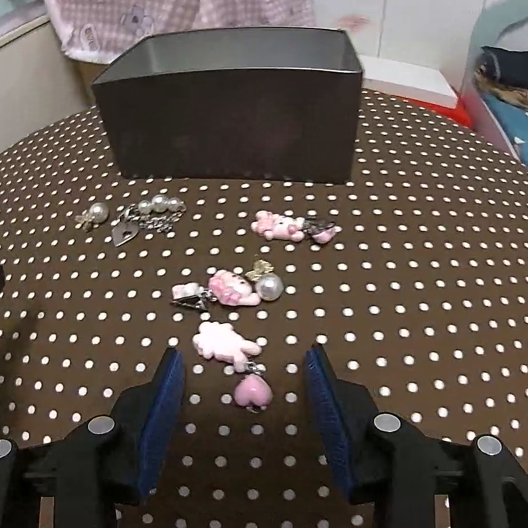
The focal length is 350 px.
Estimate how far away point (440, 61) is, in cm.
107.2
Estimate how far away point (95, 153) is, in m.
0.235
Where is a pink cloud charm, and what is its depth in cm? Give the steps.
Pixel: (225, 343)
Endpoints: (215, 360), (235, 331)
Size in pixels = √((235 - 215)² + (360 - 331)²) = 35 px
Physical size ≈ 1.3 cm
Depth = focal length × physical size / size in pixels = 350 × 1.3 / 35 = 13.0 cm
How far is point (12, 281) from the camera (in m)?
0.167
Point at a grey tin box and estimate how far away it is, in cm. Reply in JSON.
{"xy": [231, 124], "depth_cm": 16.9}
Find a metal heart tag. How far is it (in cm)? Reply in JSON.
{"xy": [124, 231], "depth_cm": 17.9}
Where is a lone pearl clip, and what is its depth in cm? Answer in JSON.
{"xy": [94, 216], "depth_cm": 18.1}
